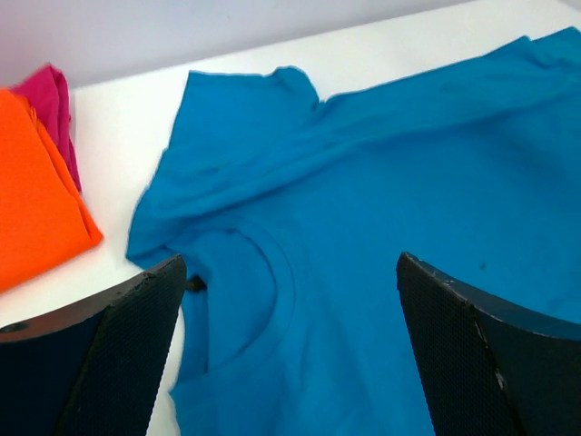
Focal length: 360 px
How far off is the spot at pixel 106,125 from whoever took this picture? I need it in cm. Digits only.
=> 42
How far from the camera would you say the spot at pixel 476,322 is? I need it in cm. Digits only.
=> 9
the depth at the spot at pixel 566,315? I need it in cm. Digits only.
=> 26
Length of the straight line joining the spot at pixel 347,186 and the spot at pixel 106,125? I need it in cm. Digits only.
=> 29
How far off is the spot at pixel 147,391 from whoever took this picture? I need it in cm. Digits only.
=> 11
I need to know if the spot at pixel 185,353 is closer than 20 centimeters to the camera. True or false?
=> false
